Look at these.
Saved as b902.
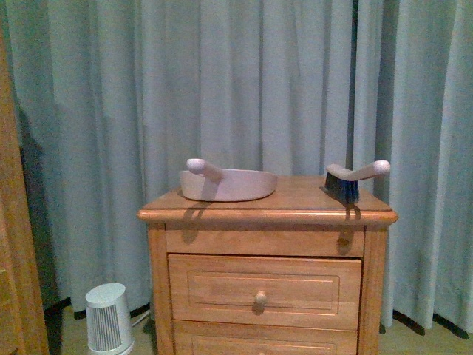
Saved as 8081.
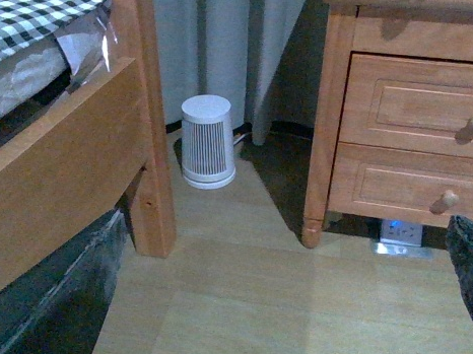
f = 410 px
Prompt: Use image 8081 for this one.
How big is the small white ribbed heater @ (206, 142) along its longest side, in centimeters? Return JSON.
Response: {"result_cm": 22}

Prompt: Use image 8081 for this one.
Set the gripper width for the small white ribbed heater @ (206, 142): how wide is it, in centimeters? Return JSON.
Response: {"result_cm": 11}

